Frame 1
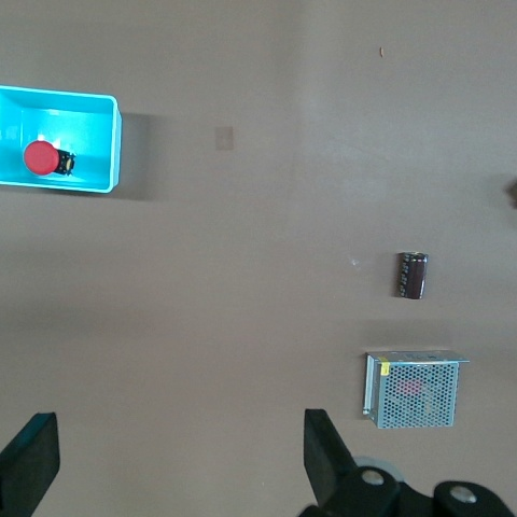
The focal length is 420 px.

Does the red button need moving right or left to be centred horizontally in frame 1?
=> right
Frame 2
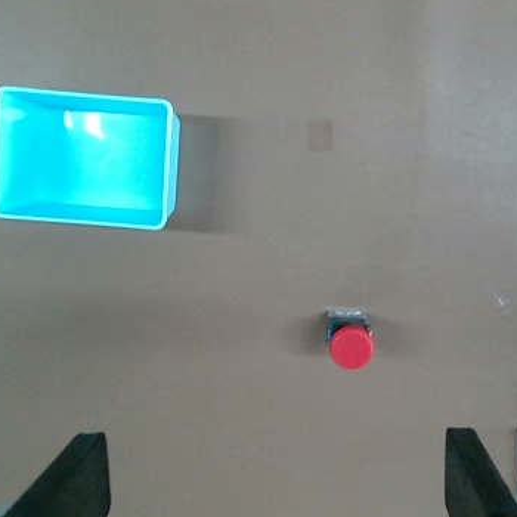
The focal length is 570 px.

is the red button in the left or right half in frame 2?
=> right
